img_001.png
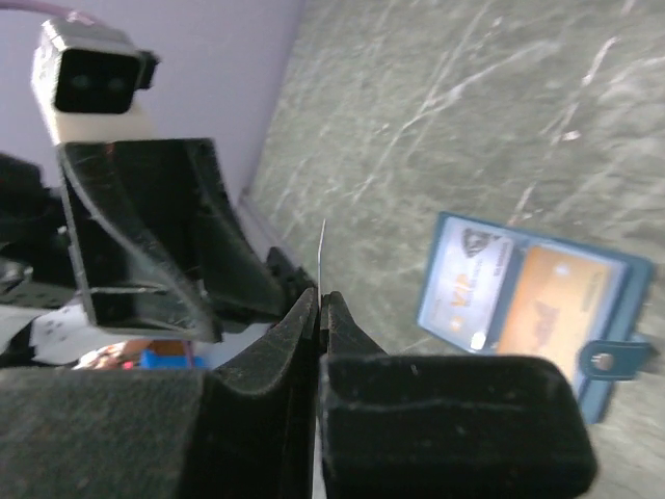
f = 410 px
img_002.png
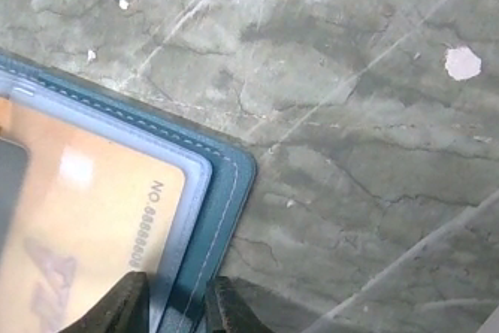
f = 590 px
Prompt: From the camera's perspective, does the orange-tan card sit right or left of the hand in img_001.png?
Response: right

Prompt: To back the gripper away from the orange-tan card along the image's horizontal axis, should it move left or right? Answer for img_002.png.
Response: right

